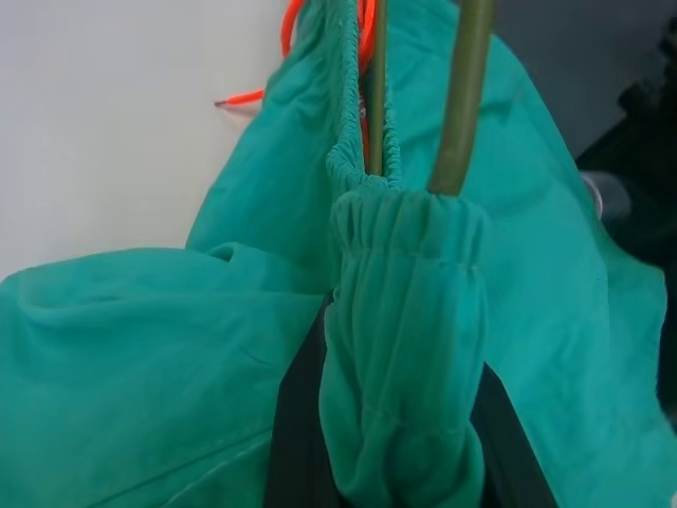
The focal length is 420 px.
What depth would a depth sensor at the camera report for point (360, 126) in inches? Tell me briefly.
Looks like 4.0 inches.

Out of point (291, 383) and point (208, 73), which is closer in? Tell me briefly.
Point (291, 383), I think.

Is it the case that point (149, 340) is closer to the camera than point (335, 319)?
nope

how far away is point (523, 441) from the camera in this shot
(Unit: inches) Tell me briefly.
Roughly 2.4 inches from the viewpoint.

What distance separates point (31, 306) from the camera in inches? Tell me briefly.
Estimated at 4.4 inches.

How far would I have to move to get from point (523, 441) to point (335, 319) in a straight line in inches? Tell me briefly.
It comes to 1.3 inches.

